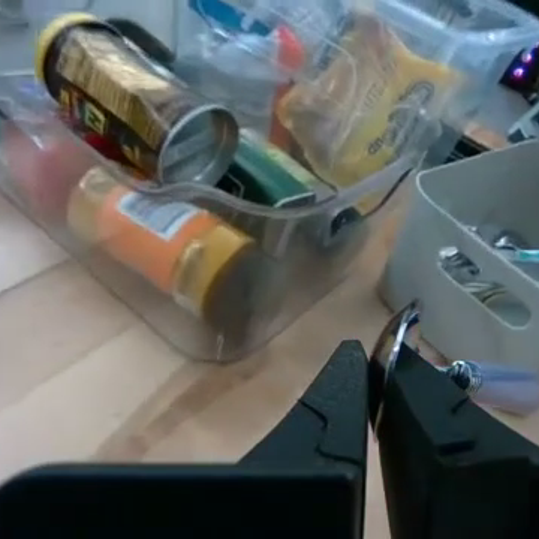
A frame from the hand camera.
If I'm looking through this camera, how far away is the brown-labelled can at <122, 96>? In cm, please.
approximately 22.5cm
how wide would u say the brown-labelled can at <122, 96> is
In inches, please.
approximately 1.9in
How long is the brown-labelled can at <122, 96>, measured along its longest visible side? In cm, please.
approximately 11.4cm
